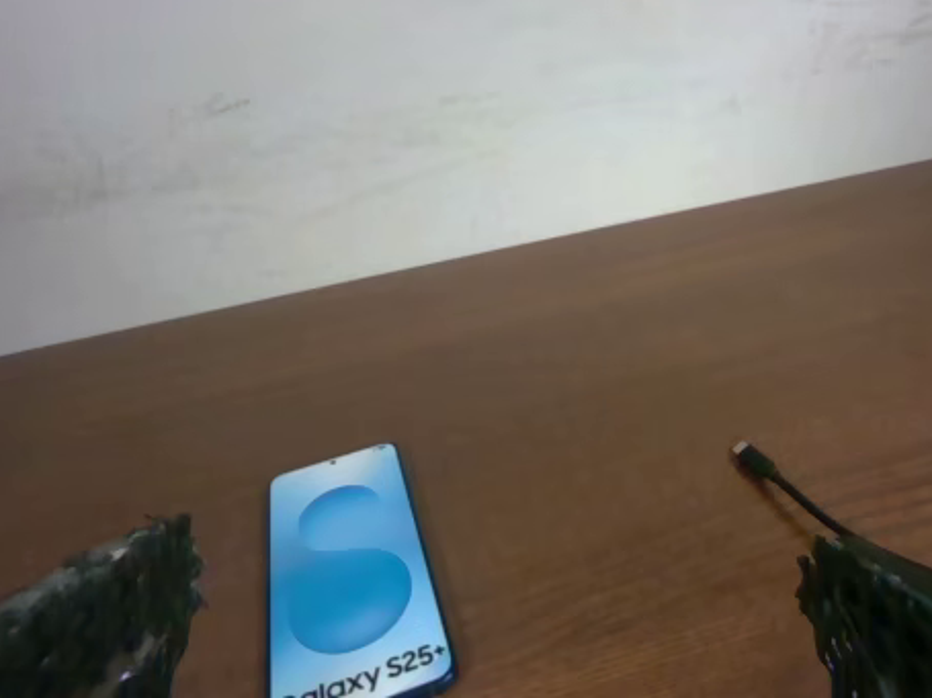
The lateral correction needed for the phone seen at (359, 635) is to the left.
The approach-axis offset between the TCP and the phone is 0.126 metres.
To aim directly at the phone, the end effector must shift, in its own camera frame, down.
